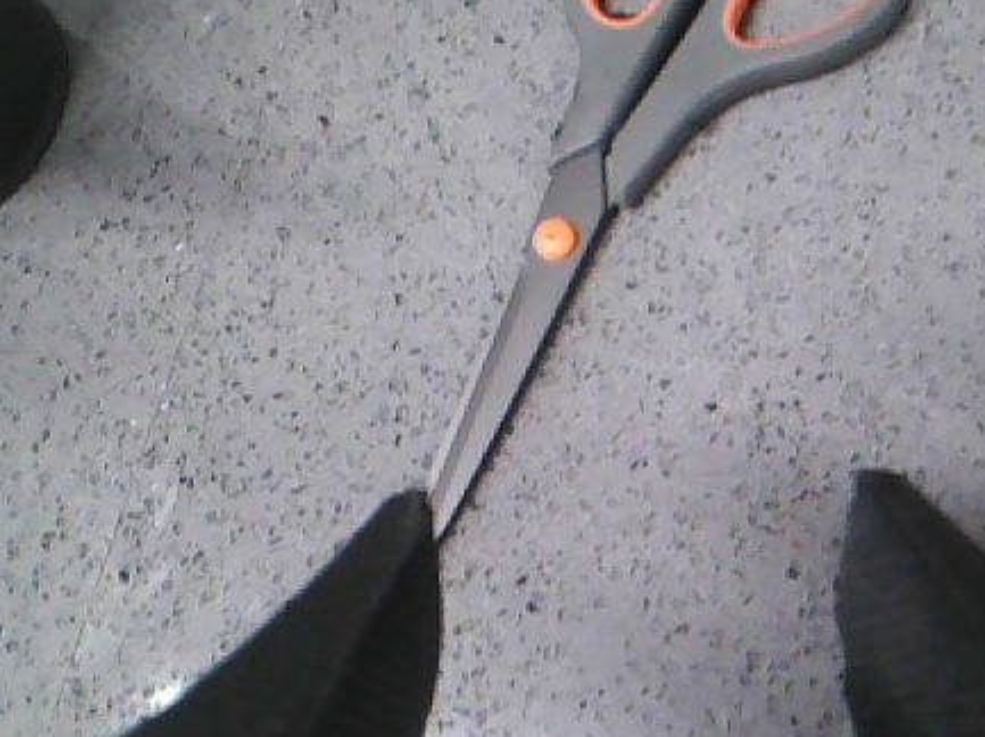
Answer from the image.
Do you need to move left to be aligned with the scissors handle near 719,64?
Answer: nope
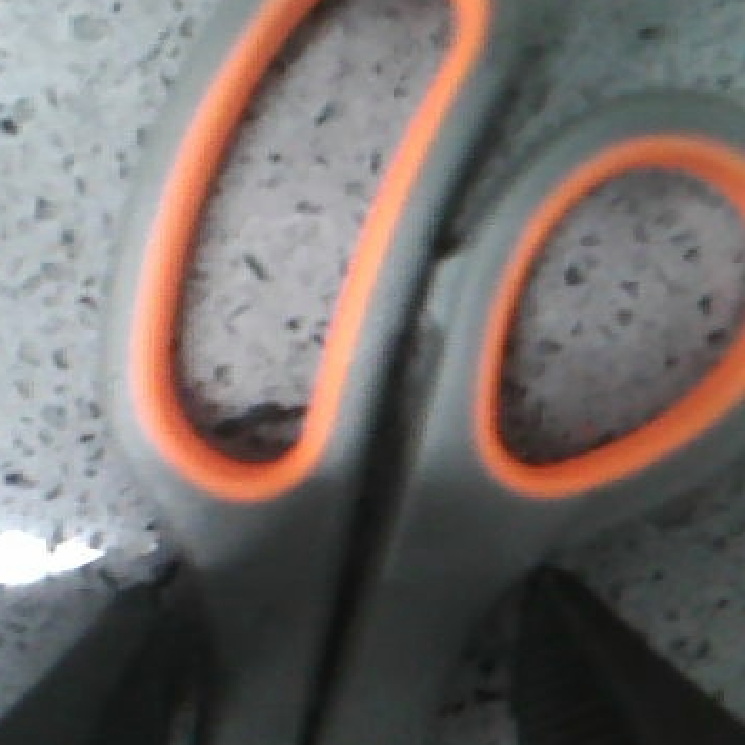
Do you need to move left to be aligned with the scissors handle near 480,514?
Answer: nope
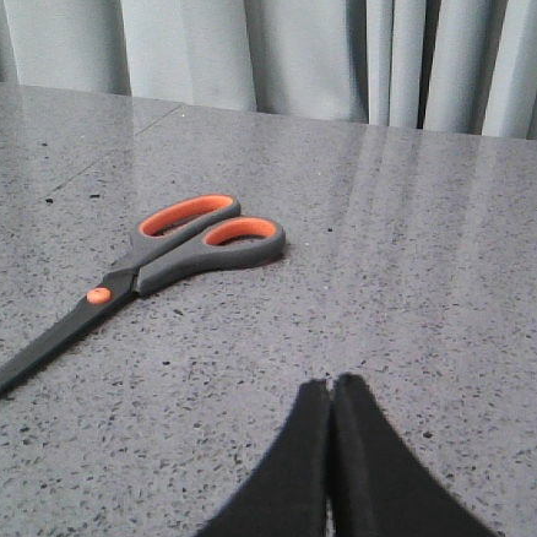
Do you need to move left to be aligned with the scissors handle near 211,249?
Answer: yep
